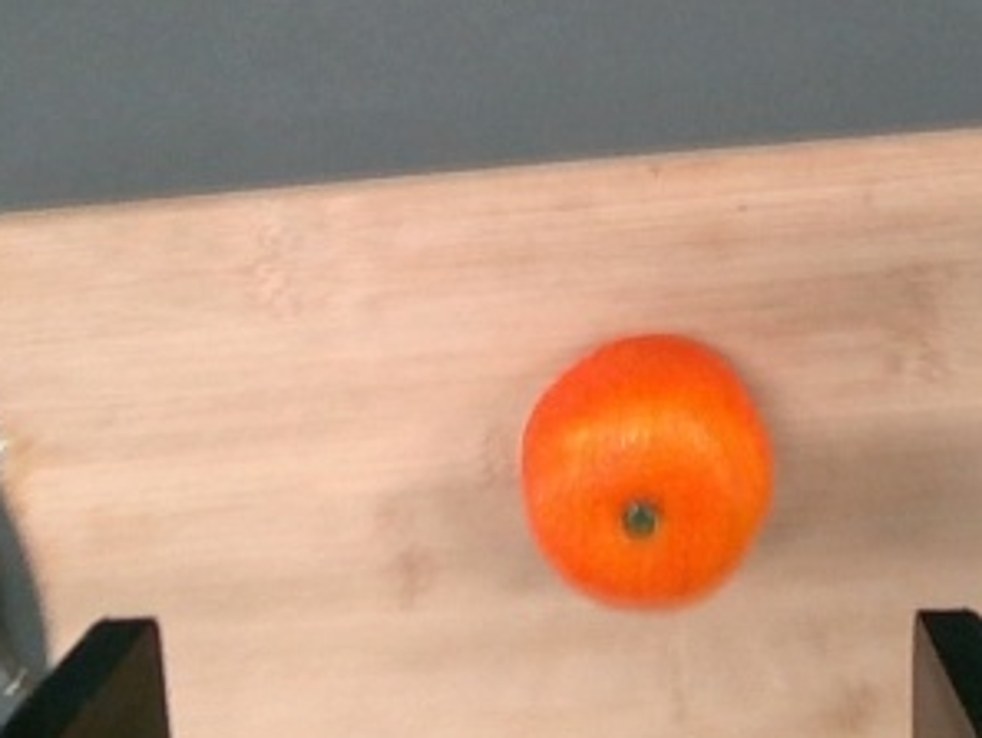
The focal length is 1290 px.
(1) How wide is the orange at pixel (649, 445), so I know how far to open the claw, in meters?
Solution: 0.064m
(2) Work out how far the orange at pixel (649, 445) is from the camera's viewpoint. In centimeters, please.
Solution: 32.2cm
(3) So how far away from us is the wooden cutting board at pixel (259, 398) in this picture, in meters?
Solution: 0.375m
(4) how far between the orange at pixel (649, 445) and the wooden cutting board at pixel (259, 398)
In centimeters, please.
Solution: 12.5cm
